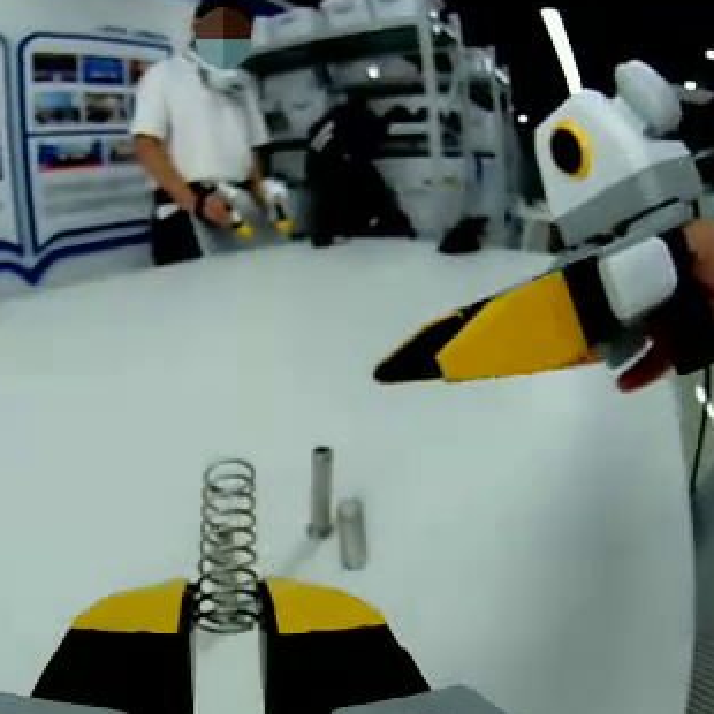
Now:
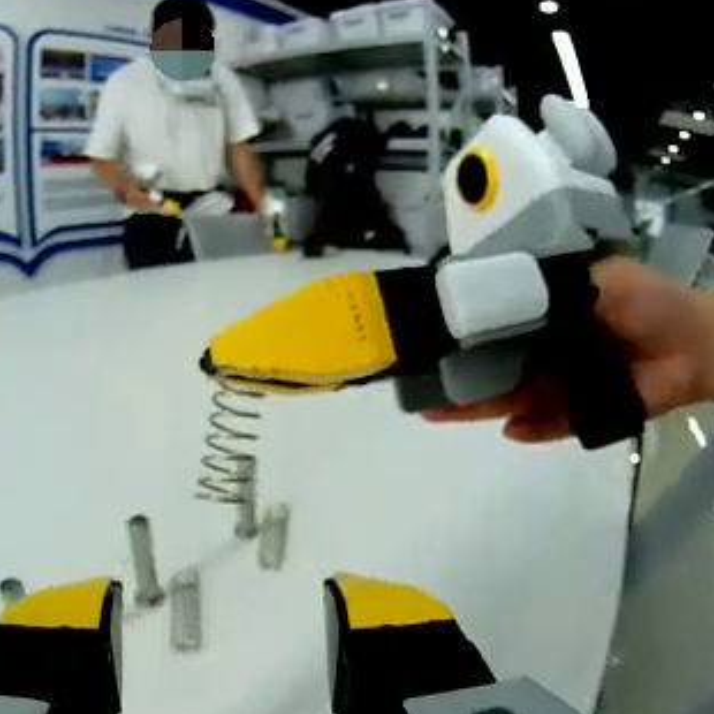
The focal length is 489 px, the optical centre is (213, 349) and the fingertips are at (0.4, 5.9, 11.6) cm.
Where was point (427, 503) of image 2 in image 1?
[499, 483]
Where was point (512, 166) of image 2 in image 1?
[600, 136]
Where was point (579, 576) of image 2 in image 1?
[655, 544]
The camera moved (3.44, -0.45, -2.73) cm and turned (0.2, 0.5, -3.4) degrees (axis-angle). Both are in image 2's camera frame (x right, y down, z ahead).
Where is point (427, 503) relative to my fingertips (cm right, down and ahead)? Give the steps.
Same point in image 1: (499, 483)
Lens distortion: too large to triangulate
Depth by eye ≈ 32.2 cm
Right of the camera ≈ 15.7 cm
Down from the camera ≈ 11.3 cm
From the fingertips = (right, down, depth) - fingertips = (15.7, 11.3, 32.2) - (0.4, 5.9, 11.6) = (15.3, 5.4, 20.6) cm
Between the fingers? no
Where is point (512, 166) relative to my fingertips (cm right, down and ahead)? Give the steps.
Same point in image 1: (600, 136)
Lens distortion: too large to triangulate
Depth by eye ≈ 15.2 cm
Right of the camera ≈ 11.5 cm
Down from the camera ≈ -7.0 cm
From the fingertips = (right, down, depth) - fingertips = (11.5, -7.0, 15.2) - (0.4, 5.9, 11.6) = (11.1, -12.9, 3.6) cm
Between the fingers? no
